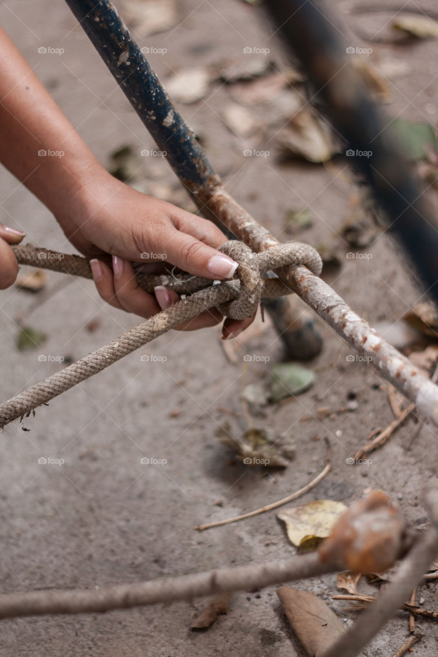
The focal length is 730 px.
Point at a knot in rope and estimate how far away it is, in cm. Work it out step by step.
Pixel: (261, 267)
Opposite edges: (217, 307), (309, 245)
Size in the image = sqrt((309 - 217)^2 + (307 - 245)^2) = 111 px
True size: about 8.5 cm
Distance = focal length * true size / size in the image = 730 * 8.5 / 111 = 55.9 cm
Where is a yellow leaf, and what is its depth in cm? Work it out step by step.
Pixel: (311, 521)
Opposite edges: (287, 532), (345, 506)
Size in the image = sqrt((345 - 287)^2 + (532 - 506)^2) = 64 px
True size: about 5.3 cm
Distance = focal length * true size / size in the image = 730 * 5.3 / 64 = 60.5 cm
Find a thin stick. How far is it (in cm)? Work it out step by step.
Pixel: (269, 506)
Opposite edges: (200, 530), (329, 470)
Size in the image = sqrt((329 - 200)^2 + (530 - 470)^2) = 142 px
True size: about 12.7 cm
Distance = focal length * true size / size in the image = 730 * 12.7 / 142 = 65.3 cm
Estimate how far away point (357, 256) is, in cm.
84.7
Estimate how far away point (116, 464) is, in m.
0.72
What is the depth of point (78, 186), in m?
0.63
